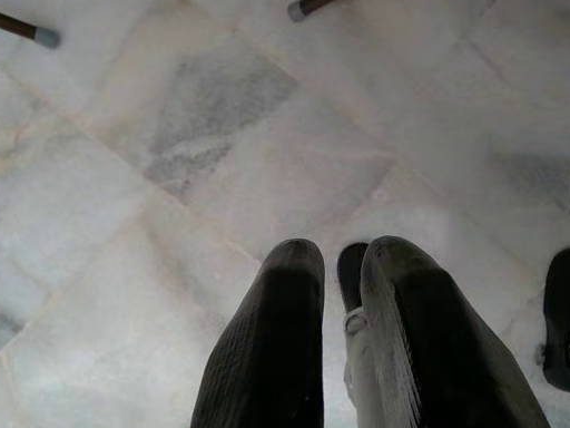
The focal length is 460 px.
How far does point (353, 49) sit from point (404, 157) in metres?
0.180

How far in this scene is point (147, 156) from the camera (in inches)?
27.96

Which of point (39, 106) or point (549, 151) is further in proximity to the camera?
point (39, 106)

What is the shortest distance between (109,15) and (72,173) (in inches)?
10.13

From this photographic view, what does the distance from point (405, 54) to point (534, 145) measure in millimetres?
232

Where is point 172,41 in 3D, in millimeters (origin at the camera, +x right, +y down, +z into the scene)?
(-175, -268, 714)

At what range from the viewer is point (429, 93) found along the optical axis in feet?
2.162

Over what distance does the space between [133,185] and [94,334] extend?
0.240 meters

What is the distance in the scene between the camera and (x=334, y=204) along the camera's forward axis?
0.669 m

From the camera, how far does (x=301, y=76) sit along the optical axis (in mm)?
684

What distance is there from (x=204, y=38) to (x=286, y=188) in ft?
0.877

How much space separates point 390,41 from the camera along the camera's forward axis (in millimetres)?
669

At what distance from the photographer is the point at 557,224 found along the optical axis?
24.75 inches

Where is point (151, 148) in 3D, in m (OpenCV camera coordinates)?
(-0.205, -0.100, 0.710)

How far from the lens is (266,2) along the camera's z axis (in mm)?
696

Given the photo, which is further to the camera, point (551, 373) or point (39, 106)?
point (39, 106)

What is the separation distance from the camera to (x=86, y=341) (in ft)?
2.335

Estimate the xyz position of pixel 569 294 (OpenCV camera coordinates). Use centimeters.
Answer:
(39.5, 11.2, 59.9)

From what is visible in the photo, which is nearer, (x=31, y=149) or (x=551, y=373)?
(x=551, y=373)

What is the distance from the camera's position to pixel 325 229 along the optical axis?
0.670 m

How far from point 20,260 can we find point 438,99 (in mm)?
692
